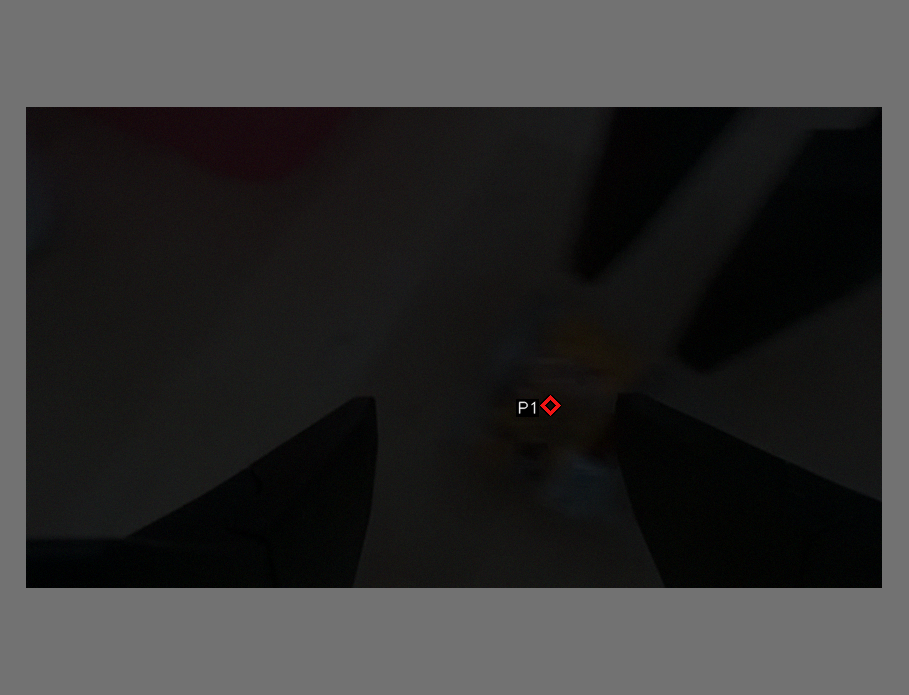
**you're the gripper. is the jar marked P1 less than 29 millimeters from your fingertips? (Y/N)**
Y.

